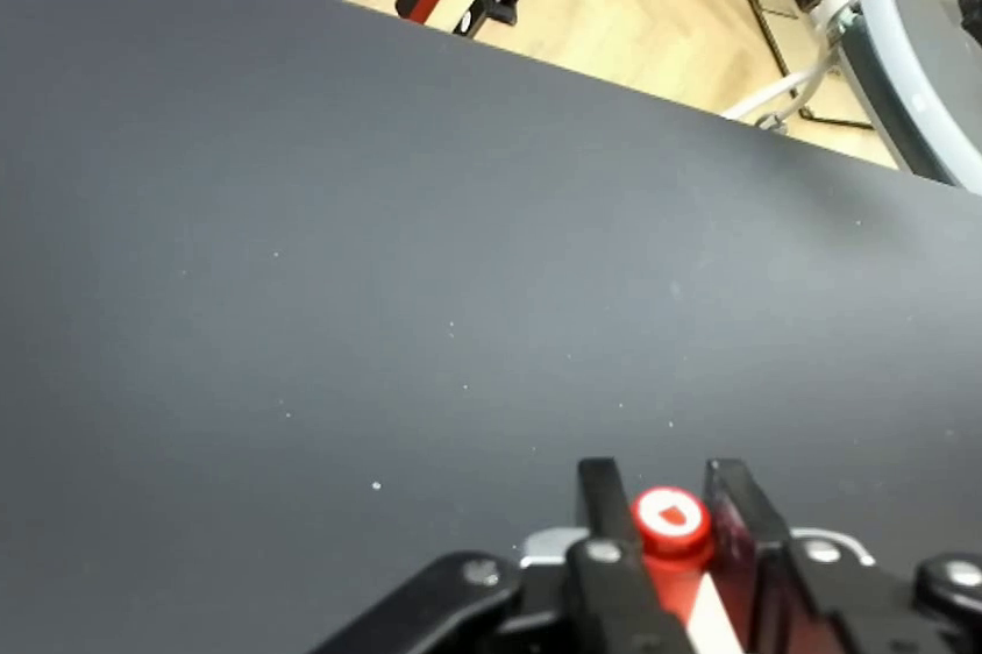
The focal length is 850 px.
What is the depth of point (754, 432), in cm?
39.5
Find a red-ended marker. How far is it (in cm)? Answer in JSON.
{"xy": [673, 519], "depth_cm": 16.3}
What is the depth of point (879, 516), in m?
0.42
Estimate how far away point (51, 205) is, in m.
0.25
